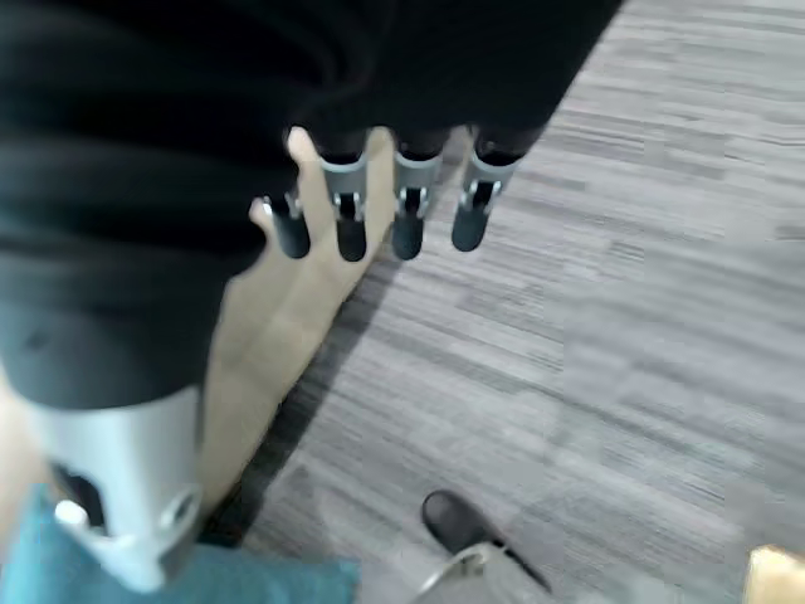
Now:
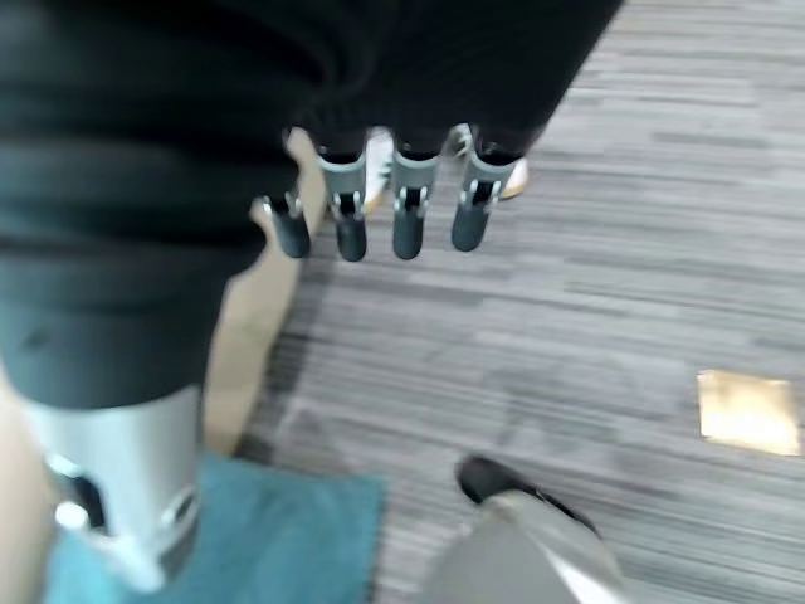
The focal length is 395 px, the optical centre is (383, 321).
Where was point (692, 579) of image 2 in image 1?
out of view
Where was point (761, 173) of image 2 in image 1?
out of view
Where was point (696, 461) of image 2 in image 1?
out of view
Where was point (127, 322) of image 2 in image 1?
on the gripper
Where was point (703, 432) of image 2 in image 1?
out of view
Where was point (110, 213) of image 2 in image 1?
on the gripper
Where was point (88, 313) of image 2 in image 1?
on the gripper
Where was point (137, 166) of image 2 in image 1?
on the gripper
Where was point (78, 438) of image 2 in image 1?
on the gripper
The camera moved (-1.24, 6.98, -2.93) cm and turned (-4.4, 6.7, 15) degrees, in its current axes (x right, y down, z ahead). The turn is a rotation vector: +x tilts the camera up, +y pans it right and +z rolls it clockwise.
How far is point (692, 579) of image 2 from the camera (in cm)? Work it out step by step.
Same point in image 1: out of view, so can't triangulate
Depth by eye ≈ 50.1 cm
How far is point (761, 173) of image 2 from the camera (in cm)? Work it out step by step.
Same point in image 1: out of view, so can't triangulate
Depth by eye ≈ 67.5 cm
